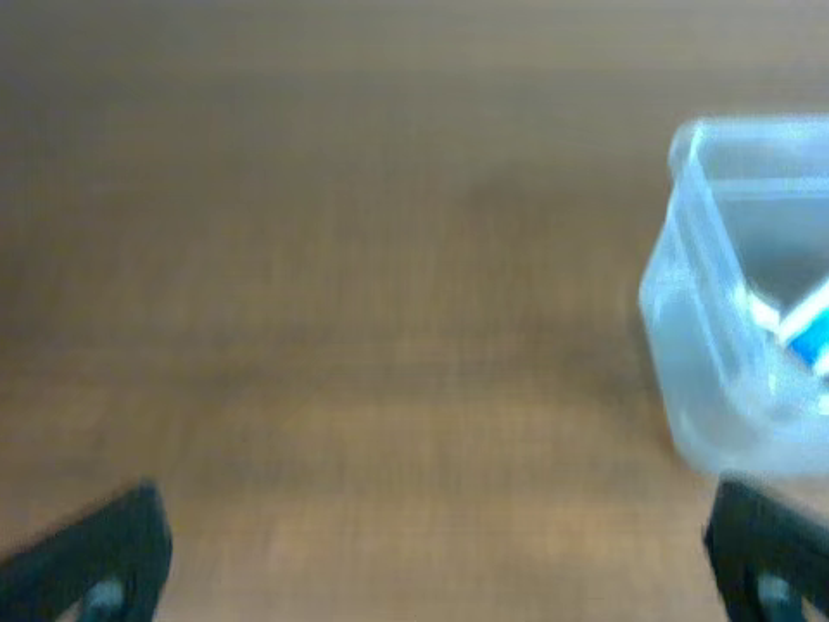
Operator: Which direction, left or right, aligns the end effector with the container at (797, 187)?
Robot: It's right for the container at (797, 187).
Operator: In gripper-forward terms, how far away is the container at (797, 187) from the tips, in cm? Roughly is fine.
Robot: Estimated 19 cm.
